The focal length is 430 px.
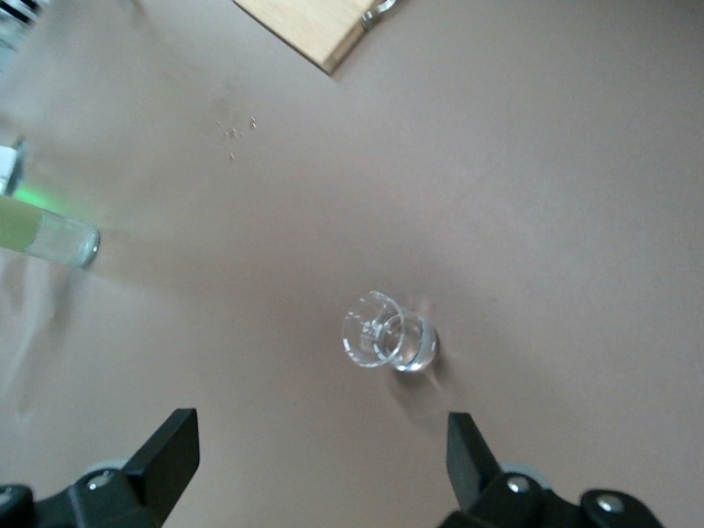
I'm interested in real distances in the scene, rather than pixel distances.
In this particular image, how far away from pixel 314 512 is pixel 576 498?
0.190 m

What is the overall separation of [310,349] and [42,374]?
1.707 ft

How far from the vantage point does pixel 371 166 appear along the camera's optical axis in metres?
0.400

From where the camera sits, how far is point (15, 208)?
0.580 metres

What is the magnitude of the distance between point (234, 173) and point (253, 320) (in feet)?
0.644

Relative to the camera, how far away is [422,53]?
0.407 metres

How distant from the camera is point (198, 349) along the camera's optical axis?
1.505ft

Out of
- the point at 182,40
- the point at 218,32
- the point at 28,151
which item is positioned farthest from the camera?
the point at 28,151

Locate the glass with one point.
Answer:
(387, 334)

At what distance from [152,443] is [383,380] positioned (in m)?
0.225

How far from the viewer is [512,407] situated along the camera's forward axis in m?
0.274

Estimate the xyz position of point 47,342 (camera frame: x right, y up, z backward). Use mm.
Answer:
(-483, -121, -664)

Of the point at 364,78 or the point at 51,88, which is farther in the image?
the point at 51,88

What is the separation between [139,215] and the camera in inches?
24.46

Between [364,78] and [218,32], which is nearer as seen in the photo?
[364,78]

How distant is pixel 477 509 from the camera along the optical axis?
92 mm

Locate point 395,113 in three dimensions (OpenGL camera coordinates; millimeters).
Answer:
(39, 144, -404)

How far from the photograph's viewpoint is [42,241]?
1.988 feet
